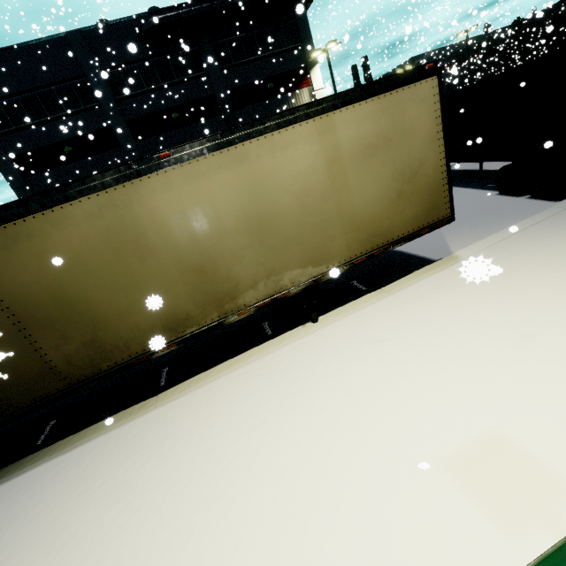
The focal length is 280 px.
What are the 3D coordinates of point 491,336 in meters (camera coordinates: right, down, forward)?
(2.95, 0.76, 4.00)

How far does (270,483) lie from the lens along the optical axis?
10.4 ft

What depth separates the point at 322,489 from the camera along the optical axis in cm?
295

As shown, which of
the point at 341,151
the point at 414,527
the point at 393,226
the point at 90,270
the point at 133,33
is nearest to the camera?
the point at 414,527

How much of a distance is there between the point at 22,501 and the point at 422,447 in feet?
18.3

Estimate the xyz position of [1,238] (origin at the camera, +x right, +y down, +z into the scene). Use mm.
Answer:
(-3703, -587, 3721)

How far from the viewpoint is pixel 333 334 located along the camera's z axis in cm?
525

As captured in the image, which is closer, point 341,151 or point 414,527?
point 414,527

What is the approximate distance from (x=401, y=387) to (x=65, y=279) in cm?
493

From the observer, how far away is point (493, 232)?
745cm

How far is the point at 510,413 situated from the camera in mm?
3002

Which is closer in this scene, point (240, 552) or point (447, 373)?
point (240, 552)

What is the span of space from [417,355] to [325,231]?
250 cm

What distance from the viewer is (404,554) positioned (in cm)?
230

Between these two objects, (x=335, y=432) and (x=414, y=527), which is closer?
(x=414, y=527)

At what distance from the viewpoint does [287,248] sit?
194 inches

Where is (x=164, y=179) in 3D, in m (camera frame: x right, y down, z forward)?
(-1.71, -1.50, 4.07)

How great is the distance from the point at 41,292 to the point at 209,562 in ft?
13.0

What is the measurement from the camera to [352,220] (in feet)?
16.9

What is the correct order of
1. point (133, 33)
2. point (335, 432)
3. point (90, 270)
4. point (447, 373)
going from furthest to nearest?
point (133, 33) > point (90, 270) > point (447, 373) > point (335, 432)

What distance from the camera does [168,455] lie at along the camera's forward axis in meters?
3.99

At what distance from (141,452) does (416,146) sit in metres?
6.79

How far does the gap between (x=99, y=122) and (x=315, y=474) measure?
25.9 m
